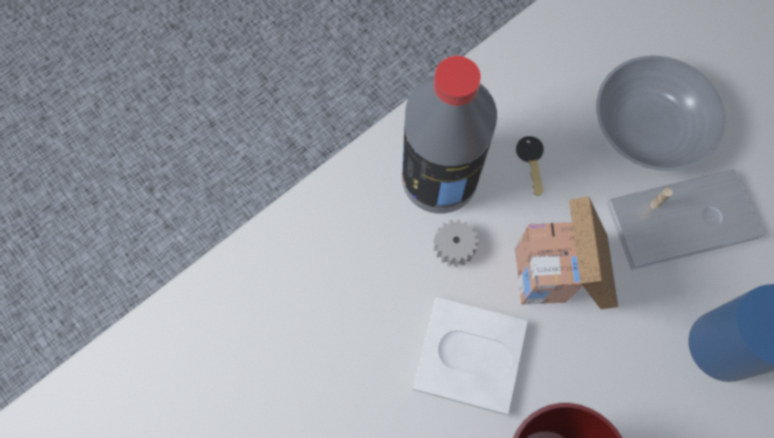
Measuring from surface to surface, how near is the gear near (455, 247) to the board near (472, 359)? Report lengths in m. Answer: Approximately 0.030 m
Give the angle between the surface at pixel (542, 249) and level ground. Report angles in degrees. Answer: Approximately 0°
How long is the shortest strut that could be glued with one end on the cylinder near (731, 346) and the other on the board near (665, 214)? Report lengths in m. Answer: Approximately 0.049 m
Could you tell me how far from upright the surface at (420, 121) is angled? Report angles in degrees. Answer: Approximately 30°
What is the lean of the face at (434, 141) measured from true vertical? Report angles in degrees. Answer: Approximately 30°
